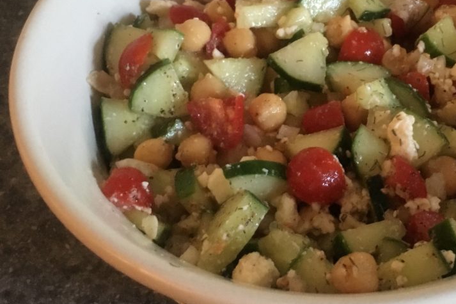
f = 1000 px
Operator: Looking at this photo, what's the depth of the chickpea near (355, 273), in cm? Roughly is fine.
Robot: 25 cm
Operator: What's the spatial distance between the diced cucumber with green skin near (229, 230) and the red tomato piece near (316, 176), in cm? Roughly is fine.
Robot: 3 cm
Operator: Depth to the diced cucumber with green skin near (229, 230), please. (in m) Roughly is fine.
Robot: 0.26 m
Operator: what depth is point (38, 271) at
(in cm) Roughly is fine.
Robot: 30 cm
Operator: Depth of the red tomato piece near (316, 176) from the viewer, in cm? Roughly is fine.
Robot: 28 cm
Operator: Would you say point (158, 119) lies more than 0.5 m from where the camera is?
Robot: No
